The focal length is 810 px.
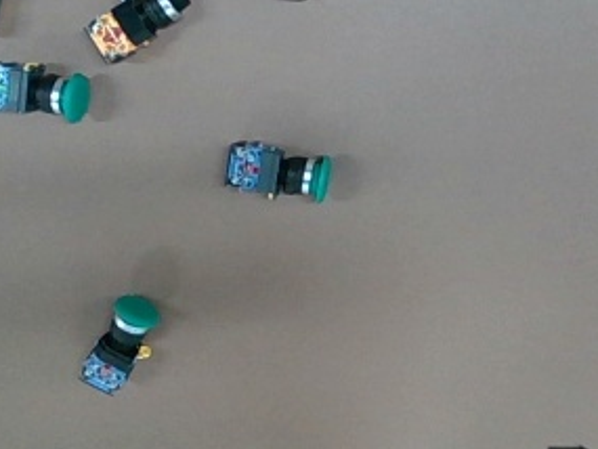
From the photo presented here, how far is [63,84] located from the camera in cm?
62.1

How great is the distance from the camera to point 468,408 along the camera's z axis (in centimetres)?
69.5

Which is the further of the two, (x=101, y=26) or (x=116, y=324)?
(x=116, y=324)

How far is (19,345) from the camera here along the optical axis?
0.71 m

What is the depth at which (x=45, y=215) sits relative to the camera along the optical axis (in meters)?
0.68

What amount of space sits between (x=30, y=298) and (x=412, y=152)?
0.34m

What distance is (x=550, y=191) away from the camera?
64.0 cm

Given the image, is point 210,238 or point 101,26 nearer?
point 101,26

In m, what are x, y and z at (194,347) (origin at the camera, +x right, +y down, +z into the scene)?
(-0.087, 0.102, 0.701)

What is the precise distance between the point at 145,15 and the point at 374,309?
296mm

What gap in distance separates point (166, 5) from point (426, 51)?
7.89 inches

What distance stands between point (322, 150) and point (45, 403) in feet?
1.07

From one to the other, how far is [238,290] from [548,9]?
0.34 m

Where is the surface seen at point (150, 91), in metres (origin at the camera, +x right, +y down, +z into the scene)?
(-0.117, -0.106, 0.645)

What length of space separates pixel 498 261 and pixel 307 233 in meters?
0.16

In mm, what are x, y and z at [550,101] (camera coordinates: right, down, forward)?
(198, -97, 621)

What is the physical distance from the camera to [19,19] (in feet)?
2.10

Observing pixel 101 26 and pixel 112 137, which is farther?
pixel 112 137

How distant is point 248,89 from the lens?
63.9 cm

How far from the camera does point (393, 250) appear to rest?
664mm

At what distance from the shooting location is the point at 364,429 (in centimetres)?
70.8
